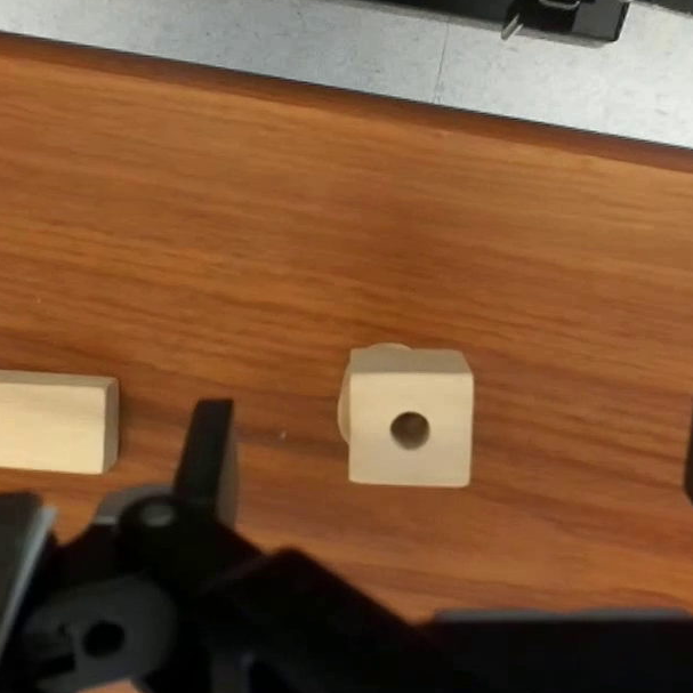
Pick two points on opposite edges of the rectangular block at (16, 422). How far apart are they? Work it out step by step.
True span ≈ 3.1 cm
Endpoints: (14, 469), (20, 371)
Apparent span = √((20 − 14)² + (469 − 371)²) = 98 px
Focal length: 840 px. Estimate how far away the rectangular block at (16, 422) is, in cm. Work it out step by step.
Depth = focal length × true span / apparent span = 840 × 3.1 / 98 = 26.6 cm
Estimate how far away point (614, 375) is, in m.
0.259
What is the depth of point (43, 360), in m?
0.274
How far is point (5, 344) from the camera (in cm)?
27.4
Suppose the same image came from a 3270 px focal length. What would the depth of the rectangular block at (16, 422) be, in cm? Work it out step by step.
Depth = focal length × true span / apparent span = 3270 × 3.1 / 98 = 103.4 cm
